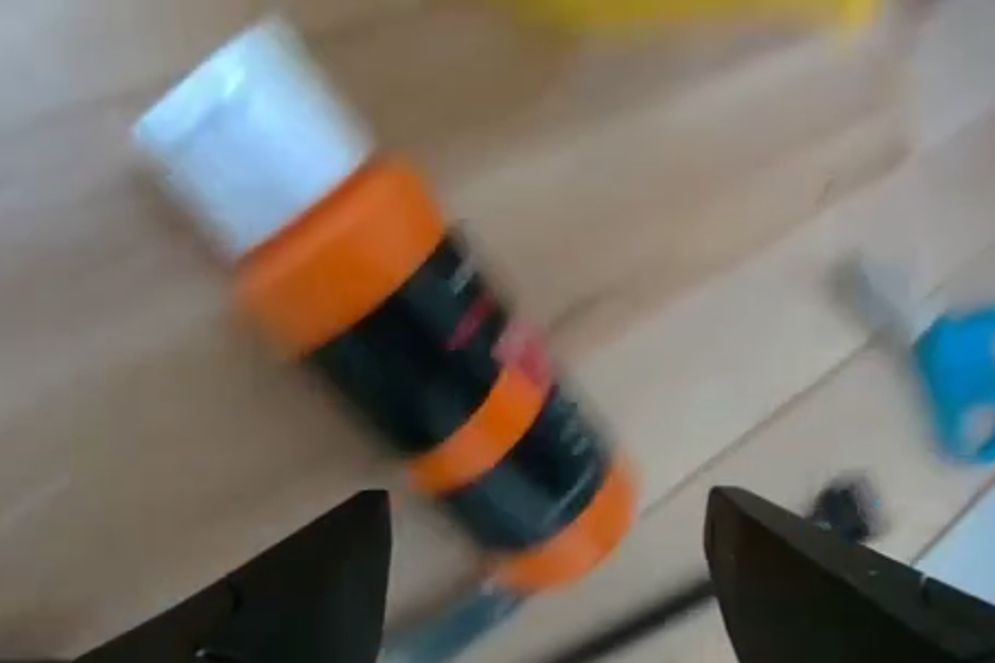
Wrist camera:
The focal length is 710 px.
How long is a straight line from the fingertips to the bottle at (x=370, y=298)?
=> 0.044 m
